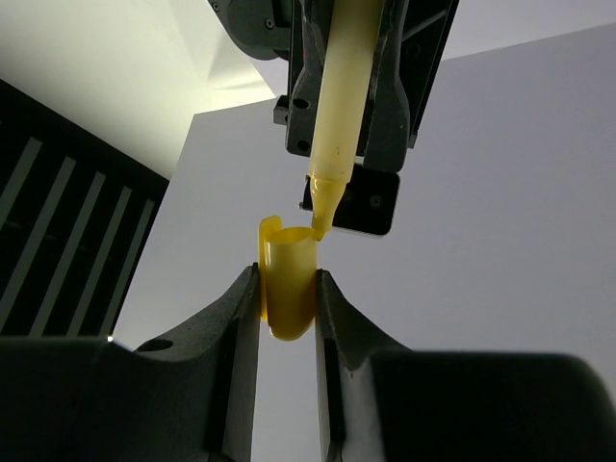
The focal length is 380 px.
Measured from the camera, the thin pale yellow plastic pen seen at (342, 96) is 10.9 centimetres away.
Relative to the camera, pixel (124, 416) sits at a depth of 3.0 centimetres.
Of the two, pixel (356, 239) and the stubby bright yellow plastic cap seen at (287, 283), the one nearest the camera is the stubby bright yellow plastic cap seen at (287, 283).
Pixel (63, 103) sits 146.0 centimetres from the camera.
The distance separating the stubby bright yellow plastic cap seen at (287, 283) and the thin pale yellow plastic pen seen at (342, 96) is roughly 6.1 centimetres.
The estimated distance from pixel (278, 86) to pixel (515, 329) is 79.1 centimetres.
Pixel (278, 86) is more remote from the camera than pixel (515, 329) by 42.8 centimetres.
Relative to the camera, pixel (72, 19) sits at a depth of 103.5 centimetres.
